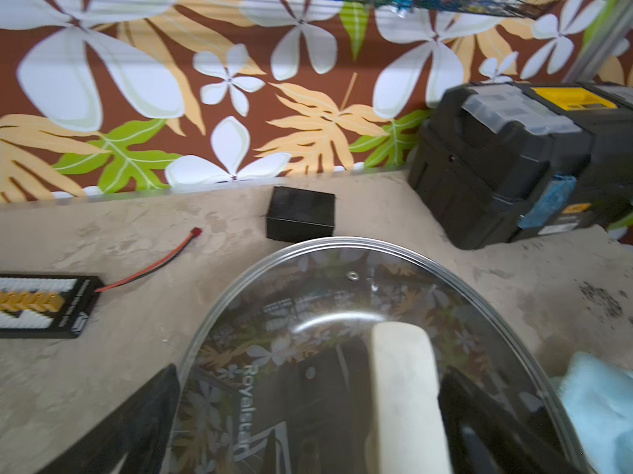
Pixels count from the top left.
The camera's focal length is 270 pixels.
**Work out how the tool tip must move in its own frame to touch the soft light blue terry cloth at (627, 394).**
right by 0.325 m, then down by 0.174 m, then forward by 0.111 m

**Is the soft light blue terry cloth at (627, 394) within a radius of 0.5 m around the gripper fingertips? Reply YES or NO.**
YES

